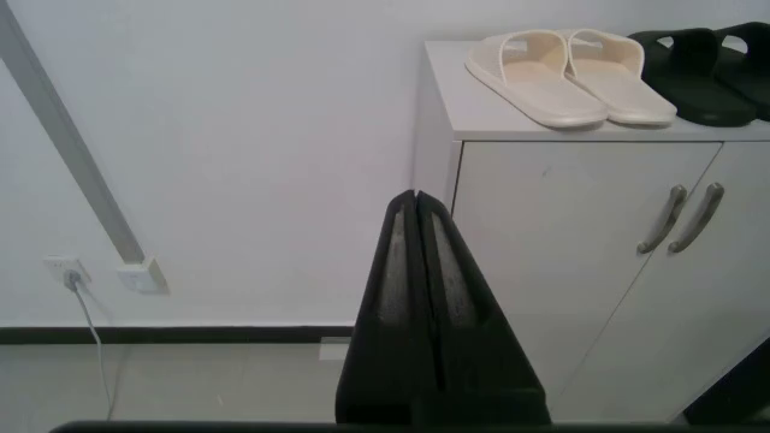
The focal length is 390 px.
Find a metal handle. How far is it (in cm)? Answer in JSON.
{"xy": [715, 191], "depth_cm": 33.5}
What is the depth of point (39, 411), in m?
0.750
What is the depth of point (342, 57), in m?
0.492
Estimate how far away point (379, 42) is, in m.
0.483
